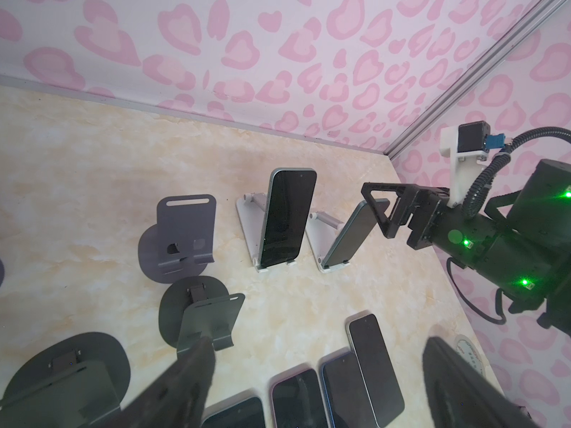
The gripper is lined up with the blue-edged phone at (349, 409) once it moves 4.5 cm to the right and 30.7 cm down.
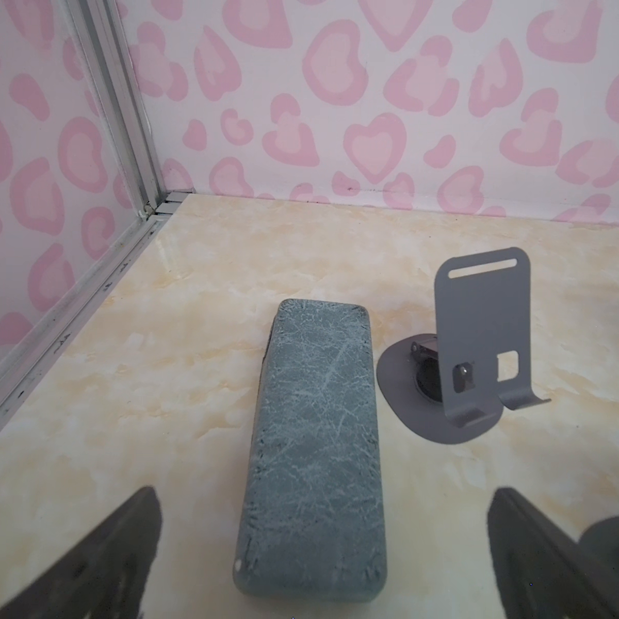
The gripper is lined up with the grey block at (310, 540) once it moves 0.6 cm to the left and 6.4 cm down.
